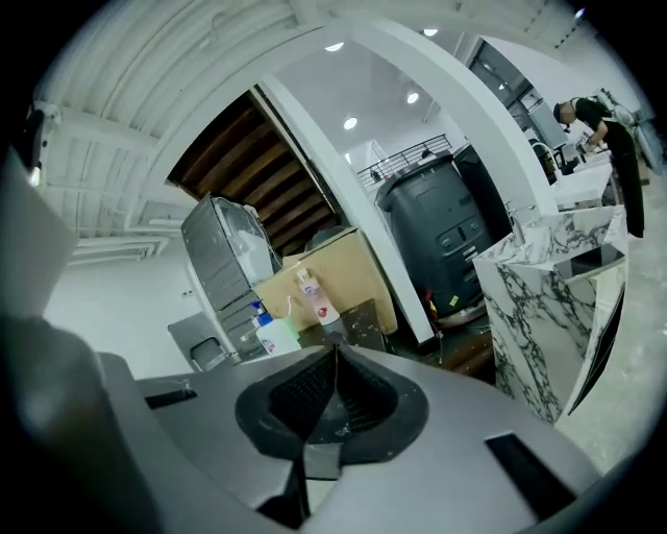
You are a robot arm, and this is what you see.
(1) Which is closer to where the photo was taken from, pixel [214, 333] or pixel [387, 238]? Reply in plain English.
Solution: pixel [387, 238]
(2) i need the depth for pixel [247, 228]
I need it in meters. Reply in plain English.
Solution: Approximately 1.22 meters.
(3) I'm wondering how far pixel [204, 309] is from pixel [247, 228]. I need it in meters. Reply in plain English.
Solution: They're about 2.03 meters apart.
